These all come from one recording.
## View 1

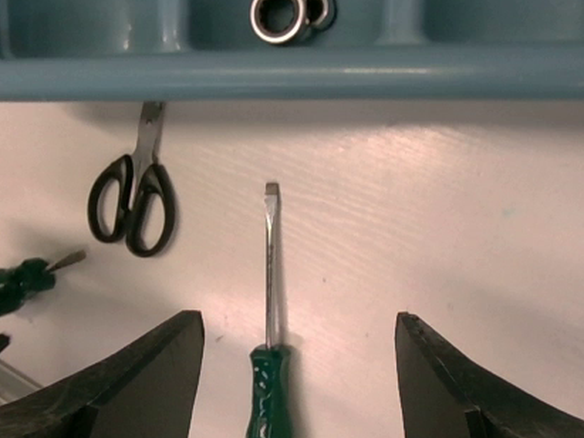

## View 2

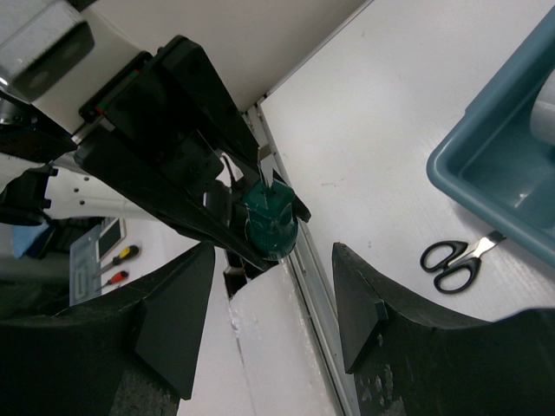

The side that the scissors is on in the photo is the right.
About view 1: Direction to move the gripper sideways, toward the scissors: left.
